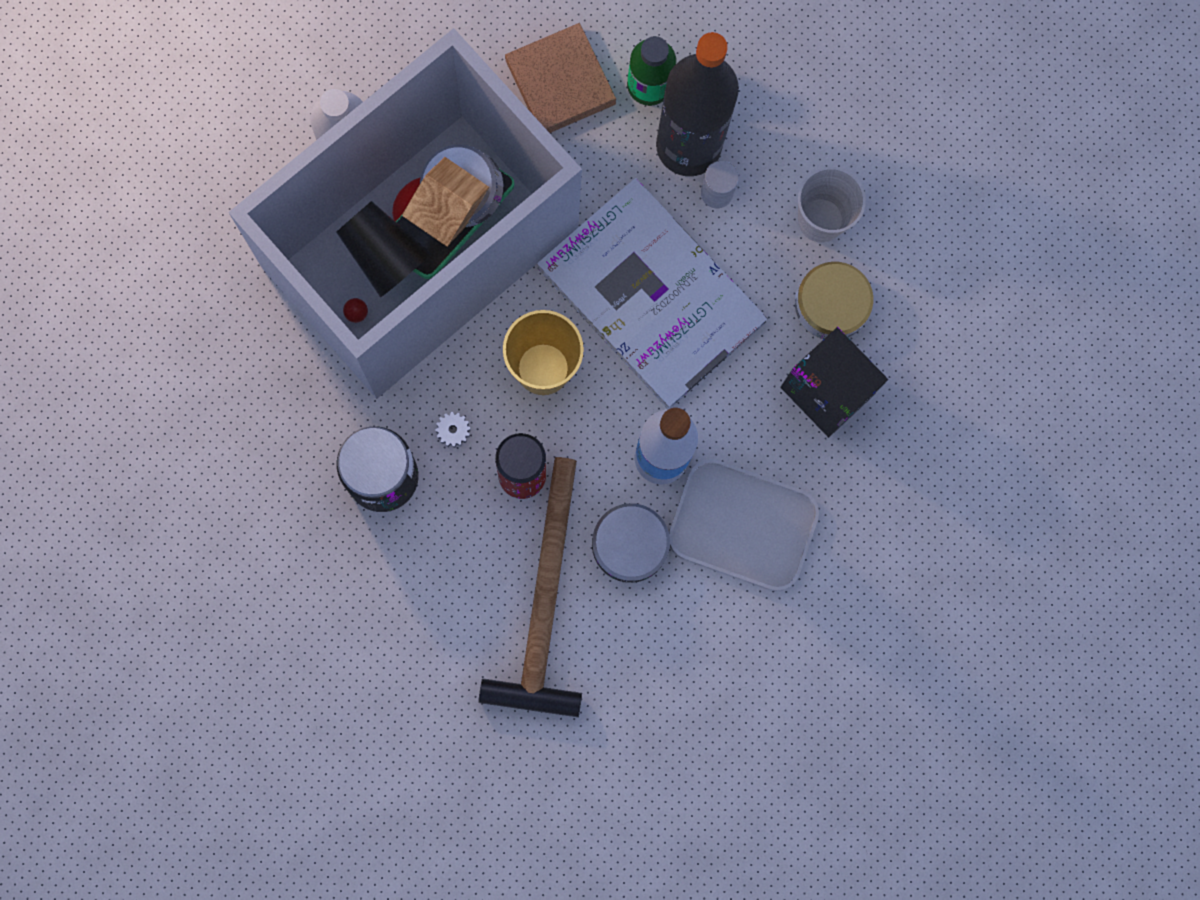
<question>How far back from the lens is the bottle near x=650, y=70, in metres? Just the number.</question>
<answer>2.02</answer>
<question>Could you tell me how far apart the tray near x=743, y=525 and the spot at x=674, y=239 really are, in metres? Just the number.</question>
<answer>0.33</answer>
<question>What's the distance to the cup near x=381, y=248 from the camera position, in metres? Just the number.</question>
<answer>1.89</answer>
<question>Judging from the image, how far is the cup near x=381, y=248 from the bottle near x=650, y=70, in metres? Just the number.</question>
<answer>0.38</answer>
